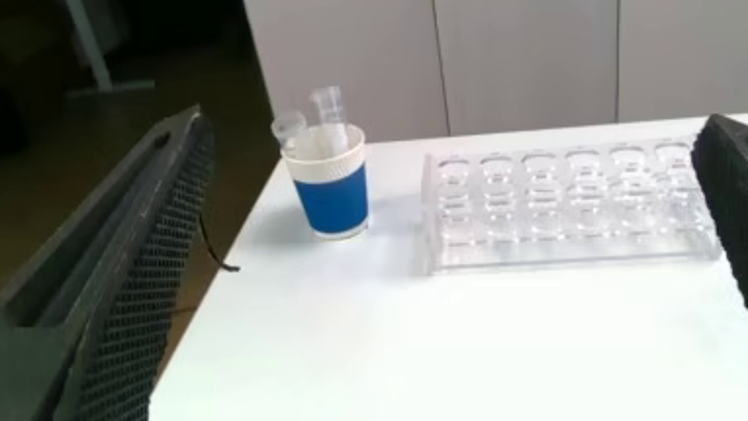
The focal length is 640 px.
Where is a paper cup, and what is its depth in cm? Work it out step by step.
Location: (329, 179)
Opposite edges: (300, 200), (365, 174)
Size in pixels = √((365 - 300)² + (200 - 174)²) = 70 px
True size ≈ 6.5 cm
Depth = focal length × true size / size in pixels = 640 × 6.5 / 70 = 59.4 cm
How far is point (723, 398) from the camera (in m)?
0.39
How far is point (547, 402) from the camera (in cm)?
41.0
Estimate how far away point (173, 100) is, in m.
3.19
